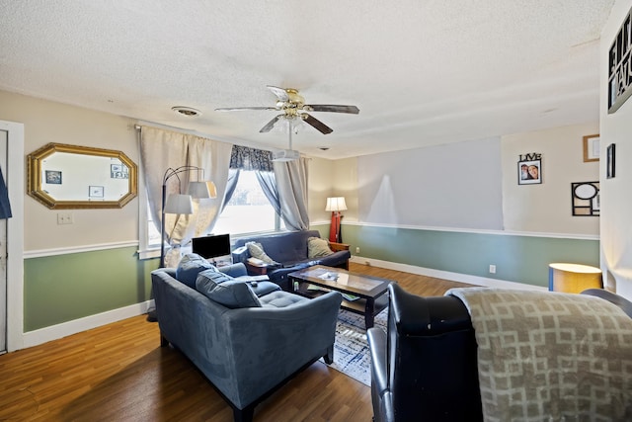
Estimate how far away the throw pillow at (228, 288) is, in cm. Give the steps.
Endpoints: (196, 278), (261, 305)
Physical size: about 42.7 cm
Apparent size = sqrt((261 - 196)^2 + (305 - 278)^2) = 70 px
Focal length: about 260 px
Depth = focal length * physical size / apparent size = 260 * 42.7 / 70 = 158.6 cm
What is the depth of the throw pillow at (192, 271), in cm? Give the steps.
Endpoints: (202, 257), (181, 283)
Physical size: about 26.0 cm
Apparent size = sqrt((202 - 181)^2 + (283 - 257)^2) = 33 px
Depth = focal length * physical size / apparent size = 260 * 26.0 / 33 = 204.8 cm
